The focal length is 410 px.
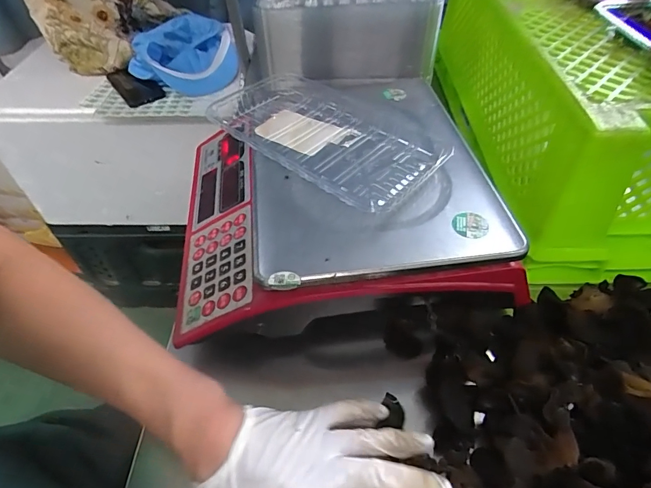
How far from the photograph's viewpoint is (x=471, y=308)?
1.247ft

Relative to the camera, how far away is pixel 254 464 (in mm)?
267

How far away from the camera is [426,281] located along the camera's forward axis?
32.9 cm

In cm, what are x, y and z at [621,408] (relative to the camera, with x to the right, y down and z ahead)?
(21.0, 11.7, 28.9)

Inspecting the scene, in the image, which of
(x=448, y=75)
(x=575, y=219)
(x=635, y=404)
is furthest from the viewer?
(x=448, y=75)

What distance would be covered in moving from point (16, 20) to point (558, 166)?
1.083 metres

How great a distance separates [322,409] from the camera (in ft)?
1.027

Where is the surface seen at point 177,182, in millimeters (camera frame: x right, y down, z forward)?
(-334, -139, 920)

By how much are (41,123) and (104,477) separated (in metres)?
0.775

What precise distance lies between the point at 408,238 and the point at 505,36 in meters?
0.272

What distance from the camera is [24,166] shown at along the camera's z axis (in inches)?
35.19

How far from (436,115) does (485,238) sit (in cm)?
17.4

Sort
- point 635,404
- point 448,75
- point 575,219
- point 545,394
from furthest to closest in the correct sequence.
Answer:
point 448,75, point 575,219, point 545,394, point 635,404

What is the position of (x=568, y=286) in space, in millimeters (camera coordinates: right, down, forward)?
(244, 43, 409)

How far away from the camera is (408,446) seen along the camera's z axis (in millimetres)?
288

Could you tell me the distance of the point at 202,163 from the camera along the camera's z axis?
501 millimetres

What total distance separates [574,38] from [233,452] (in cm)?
46.2

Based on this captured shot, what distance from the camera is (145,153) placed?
86.6cm

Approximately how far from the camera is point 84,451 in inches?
13.29

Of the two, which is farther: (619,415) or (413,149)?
(413,149)

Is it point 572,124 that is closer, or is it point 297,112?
point 572,124

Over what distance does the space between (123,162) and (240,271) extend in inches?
26.43

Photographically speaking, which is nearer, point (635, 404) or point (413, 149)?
point (635, 404)
